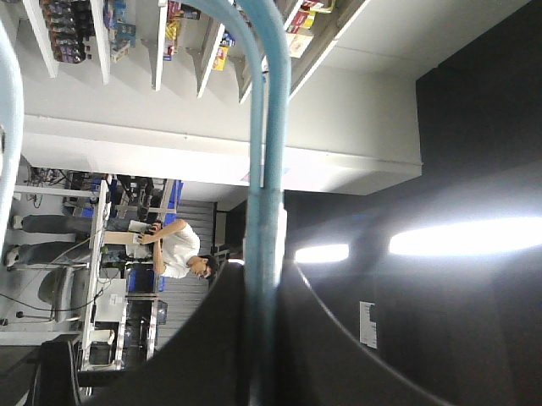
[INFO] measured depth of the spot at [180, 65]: 299.4 cm.
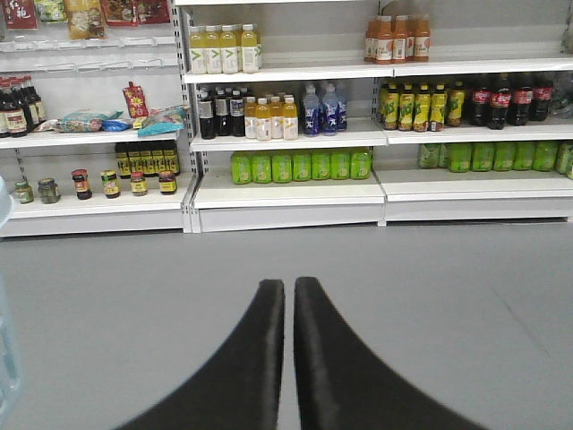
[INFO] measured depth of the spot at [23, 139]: 196.4 cm.
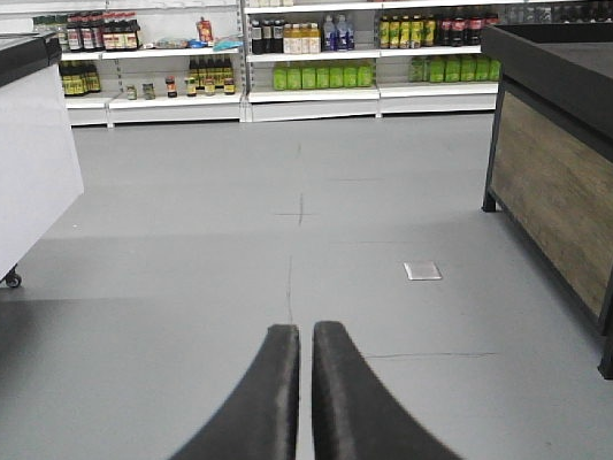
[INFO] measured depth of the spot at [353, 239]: 227.6 cm.
